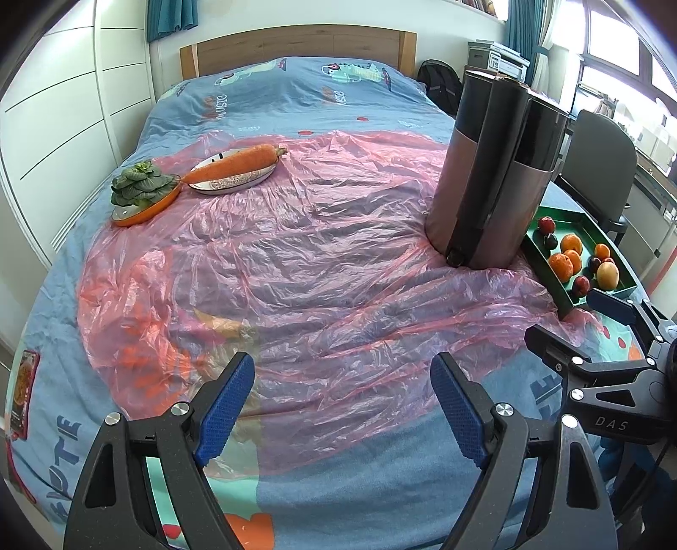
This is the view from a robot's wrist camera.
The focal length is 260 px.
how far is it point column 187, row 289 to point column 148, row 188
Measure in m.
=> around 0.289 meters
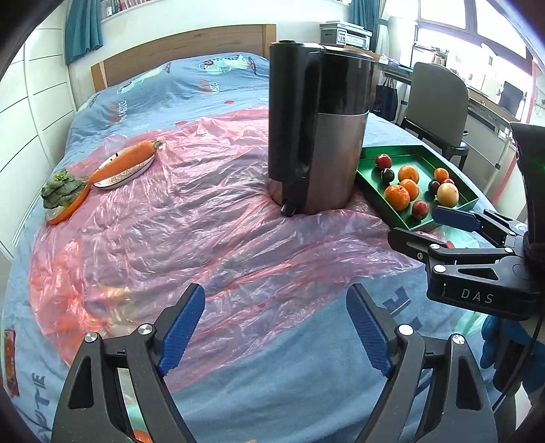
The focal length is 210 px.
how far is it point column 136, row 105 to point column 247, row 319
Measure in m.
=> around 1.191 meters
